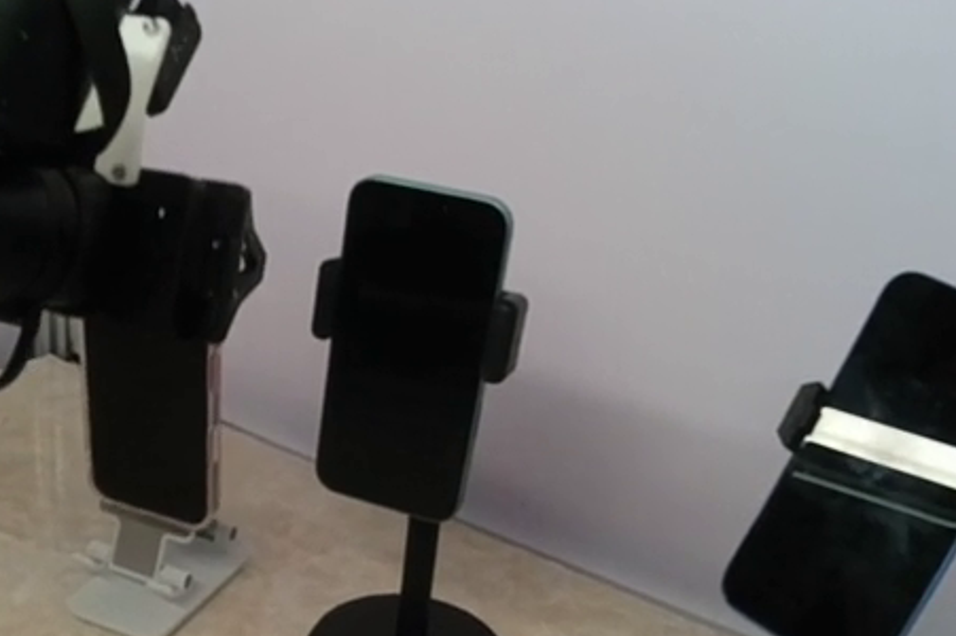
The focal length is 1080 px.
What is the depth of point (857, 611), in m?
0.365
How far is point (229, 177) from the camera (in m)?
0.811
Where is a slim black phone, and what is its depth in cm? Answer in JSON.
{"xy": [422, 255], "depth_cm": 44.0}
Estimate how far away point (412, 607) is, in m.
0.560
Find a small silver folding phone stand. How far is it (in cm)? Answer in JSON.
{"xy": [160, 575], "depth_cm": 60.8}
